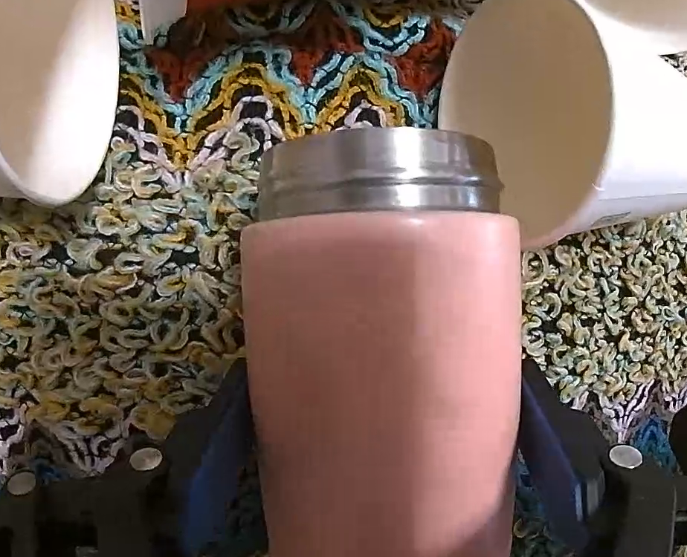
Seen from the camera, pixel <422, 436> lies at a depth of 8 centimeters.
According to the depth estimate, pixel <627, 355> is 16 centimeters from the camera.
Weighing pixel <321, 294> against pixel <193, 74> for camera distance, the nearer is pixel <321, 294>.
